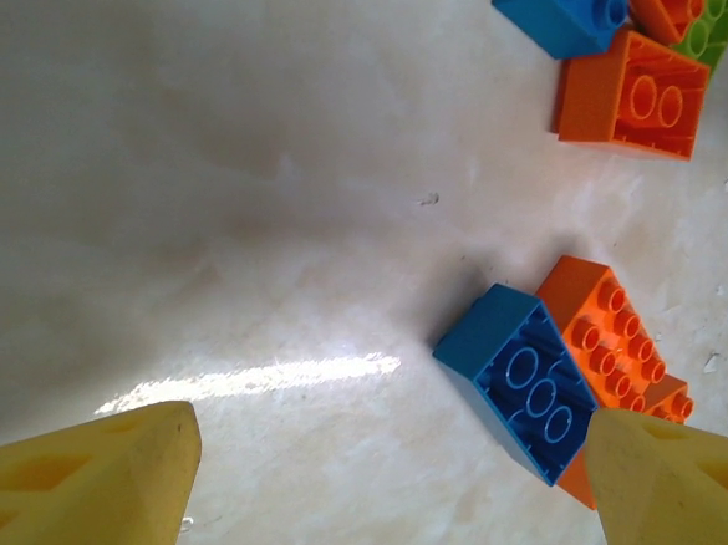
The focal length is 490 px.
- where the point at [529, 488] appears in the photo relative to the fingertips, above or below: below
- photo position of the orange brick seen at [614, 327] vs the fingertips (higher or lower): higher
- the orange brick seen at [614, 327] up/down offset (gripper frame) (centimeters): down 2.9
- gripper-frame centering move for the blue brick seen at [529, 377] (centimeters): right 4.1, down 2.7
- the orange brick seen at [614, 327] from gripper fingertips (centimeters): 11.3
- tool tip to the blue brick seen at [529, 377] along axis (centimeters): 4.6
